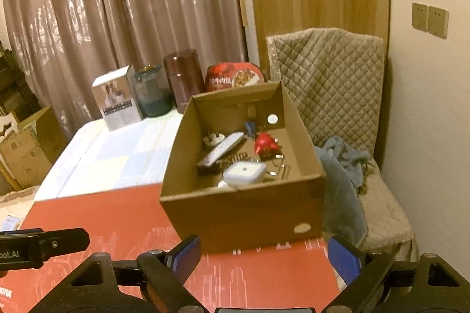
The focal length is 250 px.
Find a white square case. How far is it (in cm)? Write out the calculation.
Position in the image: (244, 173)
Endpoints: (223, 173), (264, 173)
Apparent span = 264 - 223 = 41 px
True span: about 7.5 cm
Depth = focal length * true span / apparent span = 250 * 7.5 / 41 = 45.7 cm
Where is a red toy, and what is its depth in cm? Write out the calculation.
Position in the image: (265, 145)
Endpoints: (262, 132), (270, 158)
Apparent span = sqrt((270 - 262)^2 + (158 - 132)^2) = 27 px
True span: about 5.9 cm
Depth = focal length * true span / apparent span = 250 * 5.9 / 27 = 54.6 cm
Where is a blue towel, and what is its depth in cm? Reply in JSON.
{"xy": [343, 178], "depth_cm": 76.7}
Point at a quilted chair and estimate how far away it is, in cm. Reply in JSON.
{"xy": [333, 80], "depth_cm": 80.7}
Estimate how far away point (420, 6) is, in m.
0.530
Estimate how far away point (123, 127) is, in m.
0.769
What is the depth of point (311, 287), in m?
0.328
